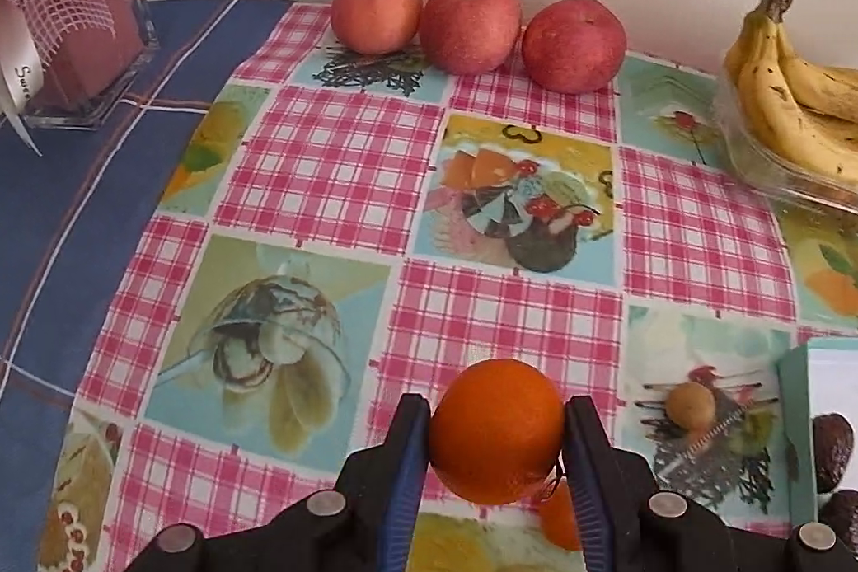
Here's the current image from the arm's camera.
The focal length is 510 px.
The orange at pixel (497, 424): which way does the blue cloth at pixel (62, 232) have to move to get there, right or left? Answer: Right
I'm curious, is the orange at pixel (497, 424) wider than 40 millimetres? (Y/N) Answer: N
Compared with the orange at pixel (497, 424), is the blue cloth at pixel (62, 232) farther from the camera or closer to it? Answer: Farther
